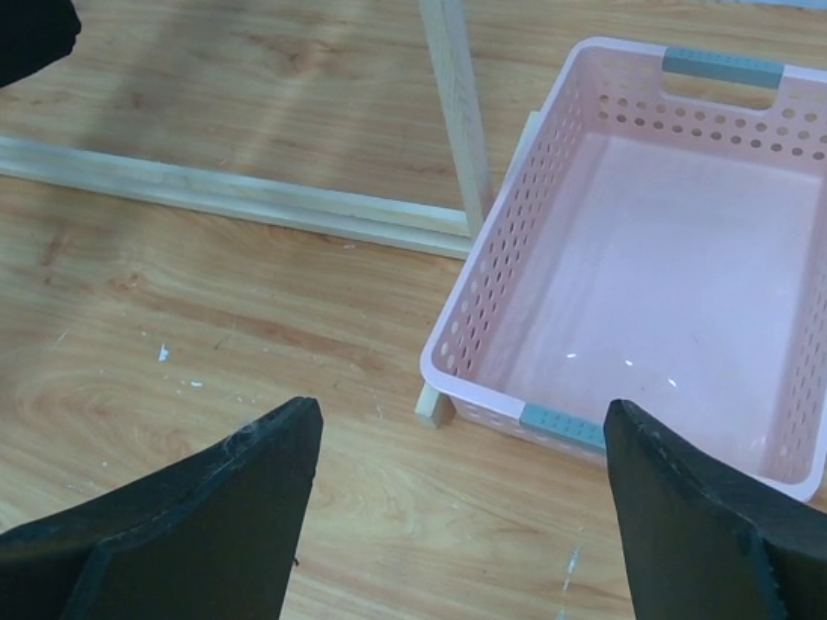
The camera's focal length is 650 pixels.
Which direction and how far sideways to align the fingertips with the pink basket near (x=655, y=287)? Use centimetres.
right 12.3 cm
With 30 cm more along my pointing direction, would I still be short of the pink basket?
no
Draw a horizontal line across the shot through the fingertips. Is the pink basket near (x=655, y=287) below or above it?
above
